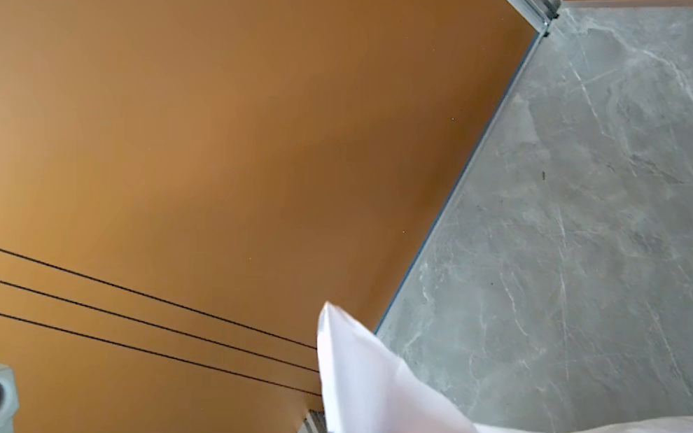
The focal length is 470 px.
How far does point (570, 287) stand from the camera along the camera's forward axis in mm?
524

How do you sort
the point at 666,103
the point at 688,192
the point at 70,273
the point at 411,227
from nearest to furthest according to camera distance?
the point at 688,192 < the point at 666,103 < the point at 70,273 < the point at 411,227

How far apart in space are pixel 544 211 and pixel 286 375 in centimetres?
46.2

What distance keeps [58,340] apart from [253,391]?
0.936 feet

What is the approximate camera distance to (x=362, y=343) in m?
0.10

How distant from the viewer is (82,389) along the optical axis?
25.59 inches

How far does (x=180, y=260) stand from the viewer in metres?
0.64

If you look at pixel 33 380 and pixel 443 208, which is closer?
pixel 33 380

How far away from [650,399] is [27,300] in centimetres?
68.0

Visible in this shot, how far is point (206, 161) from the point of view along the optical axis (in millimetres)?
611

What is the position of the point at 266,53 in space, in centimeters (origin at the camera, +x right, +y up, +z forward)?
(-10.3, 19.7, 59.4)

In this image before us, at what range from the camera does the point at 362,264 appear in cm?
76.1

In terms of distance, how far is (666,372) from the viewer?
0.42m

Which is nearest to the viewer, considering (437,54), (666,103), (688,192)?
(688,192)

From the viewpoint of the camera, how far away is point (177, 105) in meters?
0.57

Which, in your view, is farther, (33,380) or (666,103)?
(33,380)

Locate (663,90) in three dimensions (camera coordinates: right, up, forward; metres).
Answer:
(0.353, 0.133, 0.512)

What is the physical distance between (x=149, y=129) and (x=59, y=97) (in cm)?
9.7

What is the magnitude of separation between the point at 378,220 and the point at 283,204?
0.16 m

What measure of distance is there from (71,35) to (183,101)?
0.13 meters

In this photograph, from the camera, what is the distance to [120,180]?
1.896 feet

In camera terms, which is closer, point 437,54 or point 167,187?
point 167,187

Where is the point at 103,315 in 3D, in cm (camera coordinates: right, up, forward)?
(-31.7, -11.8, 62.6)
